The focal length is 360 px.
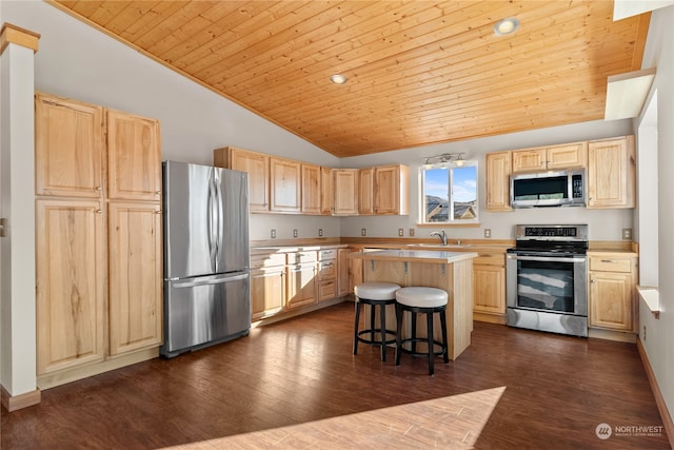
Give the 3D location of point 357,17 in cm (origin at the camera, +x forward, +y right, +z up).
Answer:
(310, 18, 180)

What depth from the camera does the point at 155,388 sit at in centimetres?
280

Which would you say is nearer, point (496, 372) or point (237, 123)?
point (496, 372)

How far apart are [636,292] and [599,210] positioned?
109cm

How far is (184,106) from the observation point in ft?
14.3

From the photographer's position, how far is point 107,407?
8.25 feet

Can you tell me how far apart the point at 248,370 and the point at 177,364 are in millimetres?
724

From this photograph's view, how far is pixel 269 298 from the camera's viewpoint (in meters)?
4.58

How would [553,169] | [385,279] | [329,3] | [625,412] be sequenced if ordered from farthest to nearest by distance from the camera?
[553,169] → [385,279] → [329,3] → [625,412]

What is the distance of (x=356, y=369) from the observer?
3127 mm

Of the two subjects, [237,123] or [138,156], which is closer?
[138,156]

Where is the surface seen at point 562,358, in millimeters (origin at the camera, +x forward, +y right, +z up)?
(3355, 2124, -1258)

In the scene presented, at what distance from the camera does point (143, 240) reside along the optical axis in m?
3.32

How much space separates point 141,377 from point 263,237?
2.52 m

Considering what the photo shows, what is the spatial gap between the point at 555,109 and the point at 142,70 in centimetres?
479

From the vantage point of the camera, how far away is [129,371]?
315 cm

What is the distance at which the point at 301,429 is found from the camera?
221cm

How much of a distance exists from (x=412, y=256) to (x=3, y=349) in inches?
129

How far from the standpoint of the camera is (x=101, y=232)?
3.03 meters

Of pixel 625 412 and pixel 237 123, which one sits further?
pixel 237 123

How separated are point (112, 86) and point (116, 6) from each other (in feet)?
2.57

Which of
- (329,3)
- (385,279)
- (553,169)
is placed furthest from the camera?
(553,169)

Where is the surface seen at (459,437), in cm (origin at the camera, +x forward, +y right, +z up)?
(209, 72, -125)
